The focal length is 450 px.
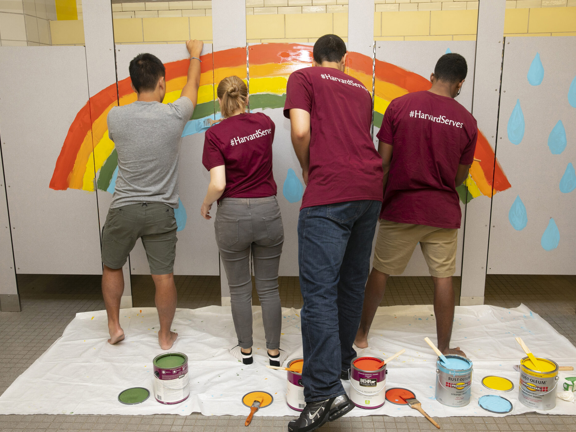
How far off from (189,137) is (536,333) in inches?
83.4

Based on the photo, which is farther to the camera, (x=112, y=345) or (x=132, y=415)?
(x=112, y=345)

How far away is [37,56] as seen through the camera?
8.05ft

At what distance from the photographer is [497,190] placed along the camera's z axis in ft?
8.34

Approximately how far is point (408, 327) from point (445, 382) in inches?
28.1

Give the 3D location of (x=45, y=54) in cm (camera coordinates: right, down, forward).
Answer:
(-131, -87, 245)

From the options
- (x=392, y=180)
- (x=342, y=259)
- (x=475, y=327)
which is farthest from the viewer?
(x=475, y=327)

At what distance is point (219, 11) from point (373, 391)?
199cm

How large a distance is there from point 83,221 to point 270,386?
4.94 feet

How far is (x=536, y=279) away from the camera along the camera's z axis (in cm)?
315

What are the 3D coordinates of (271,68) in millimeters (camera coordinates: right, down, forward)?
(-90, -793, 2422)

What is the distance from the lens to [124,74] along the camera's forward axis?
2.46m

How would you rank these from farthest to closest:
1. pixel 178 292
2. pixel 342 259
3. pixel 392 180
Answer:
1. pixel 178 292
2. pixel 392 180
3. pixel 342 259

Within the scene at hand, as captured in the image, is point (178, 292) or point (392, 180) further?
point (178, 292)

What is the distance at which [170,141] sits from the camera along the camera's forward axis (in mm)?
2083

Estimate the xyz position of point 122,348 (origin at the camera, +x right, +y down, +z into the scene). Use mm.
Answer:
(-820, 655, 2241)

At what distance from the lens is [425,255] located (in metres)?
2.09

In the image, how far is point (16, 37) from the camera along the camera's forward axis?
3459 mm

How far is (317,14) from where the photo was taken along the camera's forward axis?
3692mm

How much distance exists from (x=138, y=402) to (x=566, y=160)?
2.49 m

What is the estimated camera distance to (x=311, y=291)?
5.12 feet

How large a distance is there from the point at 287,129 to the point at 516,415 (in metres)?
1.70

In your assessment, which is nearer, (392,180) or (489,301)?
(392,180)
